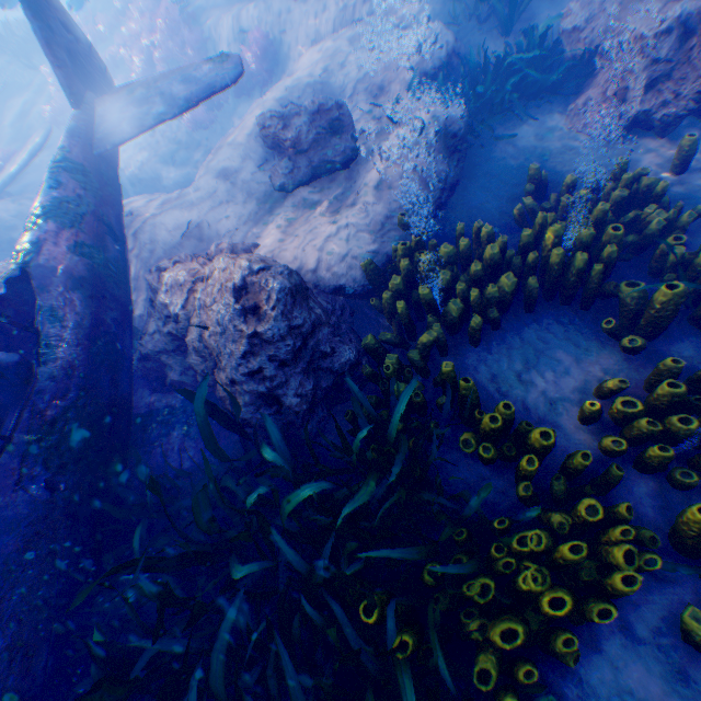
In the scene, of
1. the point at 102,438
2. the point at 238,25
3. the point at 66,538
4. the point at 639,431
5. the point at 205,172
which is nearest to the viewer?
the point at 639,431

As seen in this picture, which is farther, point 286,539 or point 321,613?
point 286,539

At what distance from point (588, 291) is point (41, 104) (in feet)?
70.6

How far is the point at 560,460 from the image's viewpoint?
9.82ft

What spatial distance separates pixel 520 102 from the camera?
5.91 m

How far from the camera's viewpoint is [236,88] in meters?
11.6

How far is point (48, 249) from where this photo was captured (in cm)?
404

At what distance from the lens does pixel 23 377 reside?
3465 millimetres

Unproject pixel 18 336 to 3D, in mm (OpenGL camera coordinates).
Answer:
(-3772, 155, -3977)

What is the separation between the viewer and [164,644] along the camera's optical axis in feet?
8.38

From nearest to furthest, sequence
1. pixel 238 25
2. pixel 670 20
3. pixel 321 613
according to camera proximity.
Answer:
pixel 321 613 < pixel 670 20 < pixel 238 25

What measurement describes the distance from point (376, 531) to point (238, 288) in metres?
2.54

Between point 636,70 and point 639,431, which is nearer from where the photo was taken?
point 639,431

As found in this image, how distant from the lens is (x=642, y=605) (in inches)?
94.0

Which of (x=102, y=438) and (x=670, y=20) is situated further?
(x=670, y=20)

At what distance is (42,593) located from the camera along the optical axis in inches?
112

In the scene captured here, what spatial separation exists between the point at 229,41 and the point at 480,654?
52.6 ft

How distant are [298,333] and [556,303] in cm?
279

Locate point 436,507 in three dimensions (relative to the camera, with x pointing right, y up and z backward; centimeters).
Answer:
(72, -132, -295)

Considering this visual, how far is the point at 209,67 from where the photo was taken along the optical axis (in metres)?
5.54

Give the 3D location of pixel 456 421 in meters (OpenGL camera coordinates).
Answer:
(1.04, -0.69, -3.43)

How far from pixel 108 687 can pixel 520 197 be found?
6301mm

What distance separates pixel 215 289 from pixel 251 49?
11.0 meters
